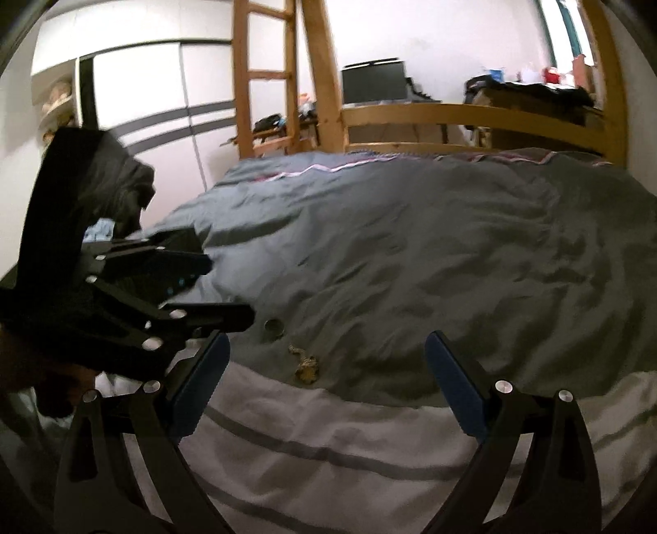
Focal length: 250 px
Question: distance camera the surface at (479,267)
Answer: 23.1 centimetres

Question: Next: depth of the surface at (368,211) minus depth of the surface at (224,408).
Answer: 20.5 centimetres

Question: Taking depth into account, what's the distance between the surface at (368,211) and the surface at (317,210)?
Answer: 7.5 centimetres

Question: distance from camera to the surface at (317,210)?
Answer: 36.9 centimetres

